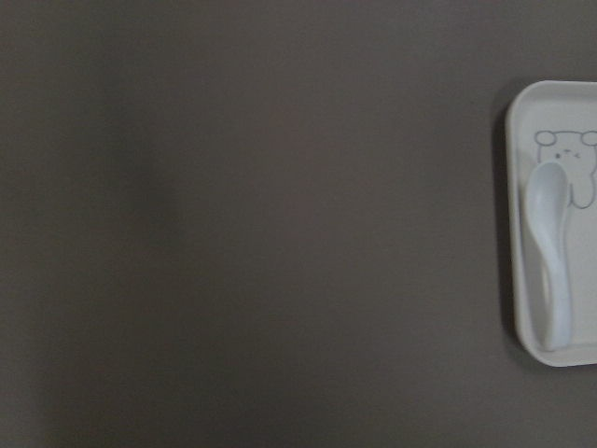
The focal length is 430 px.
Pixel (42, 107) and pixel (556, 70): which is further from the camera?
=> pixel (556, 70)
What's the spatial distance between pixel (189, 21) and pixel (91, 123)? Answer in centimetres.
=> 9.8
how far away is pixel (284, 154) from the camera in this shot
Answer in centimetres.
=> 31.4
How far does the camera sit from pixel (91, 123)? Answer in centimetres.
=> 29.6
